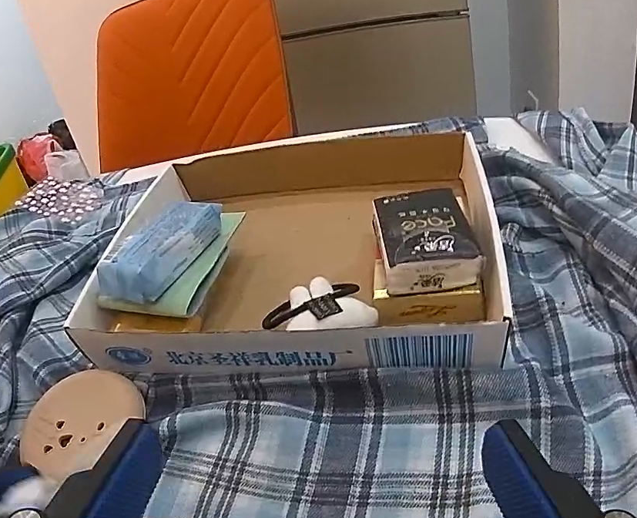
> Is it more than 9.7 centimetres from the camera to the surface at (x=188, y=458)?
yep
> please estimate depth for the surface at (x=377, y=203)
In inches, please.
10.5 inches
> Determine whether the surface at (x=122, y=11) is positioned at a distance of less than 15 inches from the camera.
nope
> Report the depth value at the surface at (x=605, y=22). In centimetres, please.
92.5 centimetres
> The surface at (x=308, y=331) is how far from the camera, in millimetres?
211 millimetres
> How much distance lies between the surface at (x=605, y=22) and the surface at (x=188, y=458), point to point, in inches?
50.2 inches
